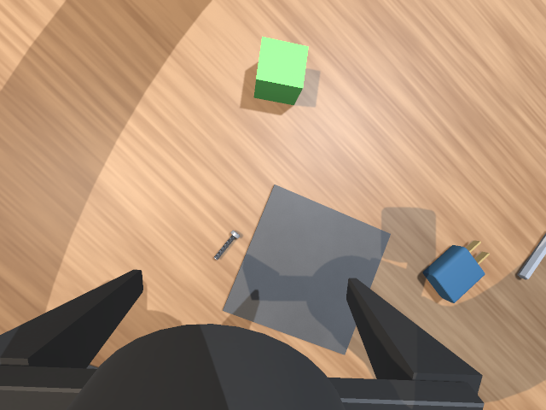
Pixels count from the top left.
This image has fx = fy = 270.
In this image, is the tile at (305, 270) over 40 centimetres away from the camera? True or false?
false
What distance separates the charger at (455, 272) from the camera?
It's about 21.6 centimetres away.
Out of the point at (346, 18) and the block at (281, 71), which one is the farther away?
The point at (346, 18) is the farther one.
